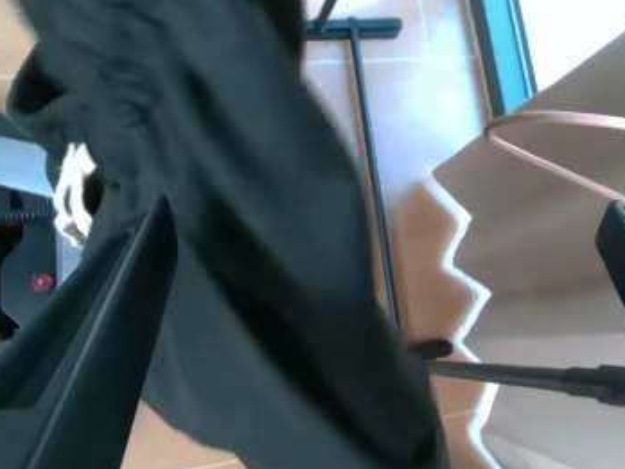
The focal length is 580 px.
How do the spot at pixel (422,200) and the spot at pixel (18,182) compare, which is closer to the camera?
the spot at pixel (18,182)
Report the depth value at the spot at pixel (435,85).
1316 mm
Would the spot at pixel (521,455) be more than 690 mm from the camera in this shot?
yes
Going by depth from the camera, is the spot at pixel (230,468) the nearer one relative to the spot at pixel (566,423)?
no
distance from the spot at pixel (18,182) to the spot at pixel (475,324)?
893 mm
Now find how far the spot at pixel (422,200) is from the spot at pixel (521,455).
558 mm
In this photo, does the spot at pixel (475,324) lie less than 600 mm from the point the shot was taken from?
no
